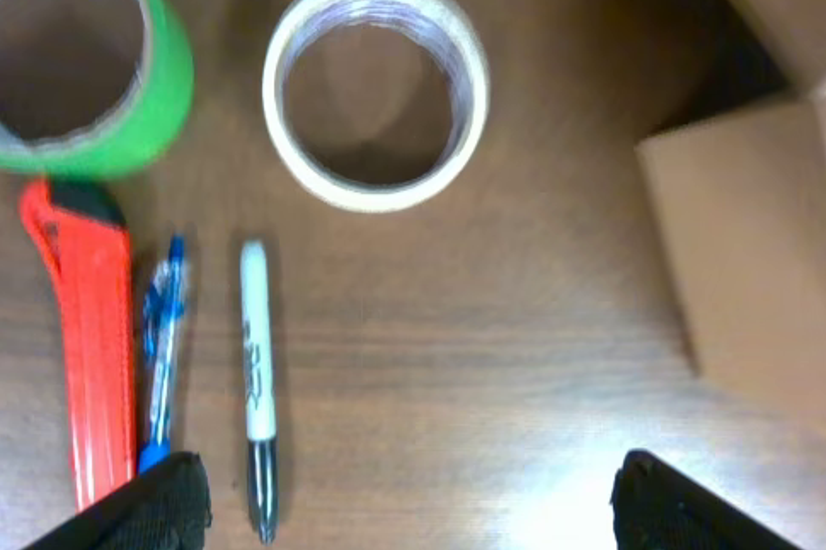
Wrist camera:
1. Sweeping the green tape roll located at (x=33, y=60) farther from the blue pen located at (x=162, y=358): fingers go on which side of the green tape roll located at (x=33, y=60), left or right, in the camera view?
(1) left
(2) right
(2) right
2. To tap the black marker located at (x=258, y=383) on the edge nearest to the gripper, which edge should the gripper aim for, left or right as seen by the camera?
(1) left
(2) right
(2) right
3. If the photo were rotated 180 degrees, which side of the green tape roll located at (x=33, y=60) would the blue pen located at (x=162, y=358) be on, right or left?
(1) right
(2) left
(2) left
